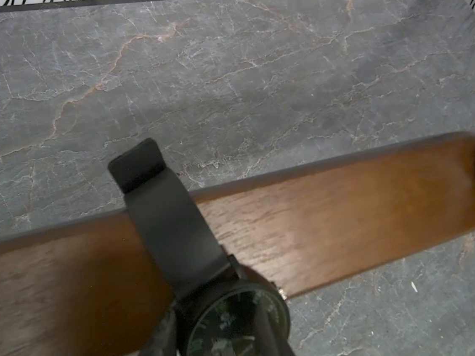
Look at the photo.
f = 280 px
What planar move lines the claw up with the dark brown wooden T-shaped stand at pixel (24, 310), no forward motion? 0.057 m to the left, 0.013 m up.
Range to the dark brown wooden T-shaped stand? 0.084 m.
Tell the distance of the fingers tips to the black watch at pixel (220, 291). 0.019 m.
